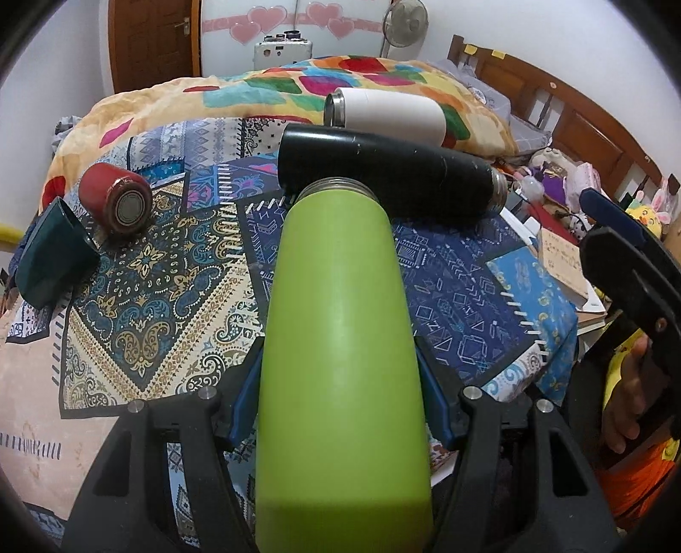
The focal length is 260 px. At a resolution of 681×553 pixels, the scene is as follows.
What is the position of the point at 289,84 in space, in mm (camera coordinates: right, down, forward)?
(-137, -502, 549)

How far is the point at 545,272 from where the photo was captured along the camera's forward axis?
0.682 feet

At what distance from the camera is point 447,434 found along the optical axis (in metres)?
0.061

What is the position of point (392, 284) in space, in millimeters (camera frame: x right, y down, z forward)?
(21, 4, 104)

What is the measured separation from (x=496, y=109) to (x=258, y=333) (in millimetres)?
1234

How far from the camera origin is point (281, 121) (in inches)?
17.29

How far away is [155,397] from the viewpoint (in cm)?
11.0

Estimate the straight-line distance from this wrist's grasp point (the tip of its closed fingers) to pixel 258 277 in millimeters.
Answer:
76

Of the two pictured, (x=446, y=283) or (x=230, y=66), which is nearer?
(x=446, y=283)

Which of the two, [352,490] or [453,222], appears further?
[453,222]

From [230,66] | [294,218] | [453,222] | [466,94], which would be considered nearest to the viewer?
[294,218]

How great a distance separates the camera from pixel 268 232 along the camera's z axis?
7.82 inches

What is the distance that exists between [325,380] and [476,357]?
0.119 meters

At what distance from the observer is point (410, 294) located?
0.173 m

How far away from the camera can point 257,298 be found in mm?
161

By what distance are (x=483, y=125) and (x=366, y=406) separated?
38.58 inches

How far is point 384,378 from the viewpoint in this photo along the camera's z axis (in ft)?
0.246

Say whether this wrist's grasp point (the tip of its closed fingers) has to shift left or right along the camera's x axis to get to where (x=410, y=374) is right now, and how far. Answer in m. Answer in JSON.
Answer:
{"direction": "right", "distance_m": 0.023}

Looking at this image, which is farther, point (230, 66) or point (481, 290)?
point (230, 66)

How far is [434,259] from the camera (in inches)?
7.82

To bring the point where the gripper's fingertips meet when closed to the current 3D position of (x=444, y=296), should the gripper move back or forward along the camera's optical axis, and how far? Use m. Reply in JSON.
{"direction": "forward", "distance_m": 0.044}

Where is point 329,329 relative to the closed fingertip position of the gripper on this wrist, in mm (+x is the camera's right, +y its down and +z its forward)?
(-4, -17, -48)

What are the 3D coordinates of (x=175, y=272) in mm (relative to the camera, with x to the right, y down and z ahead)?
(-123, -1, 166)

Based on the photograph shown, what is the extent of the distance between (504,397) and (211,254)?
0.749 ft

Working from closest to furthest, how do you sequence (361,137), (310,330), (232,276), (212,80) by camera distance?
1. (310,330)
2. (232,276)
3. (361,137)
4. (212,80)

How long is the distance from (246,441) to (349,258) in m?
0.105

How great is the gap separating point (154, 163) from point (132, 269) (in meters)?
0.302
